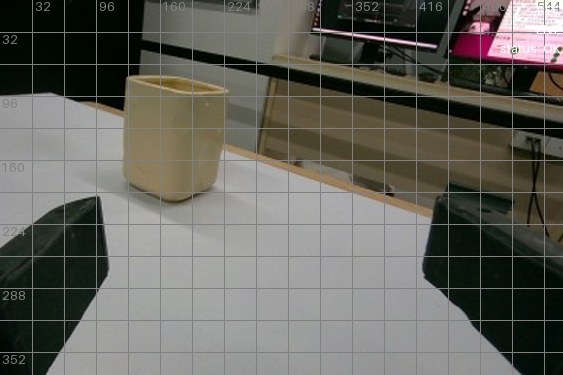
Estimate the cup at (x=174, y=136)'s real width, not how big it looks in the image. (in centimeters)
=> About 9.9 centimeters
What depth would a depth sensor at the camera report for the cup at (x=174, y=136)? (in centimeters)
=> About 30.3 centimeters
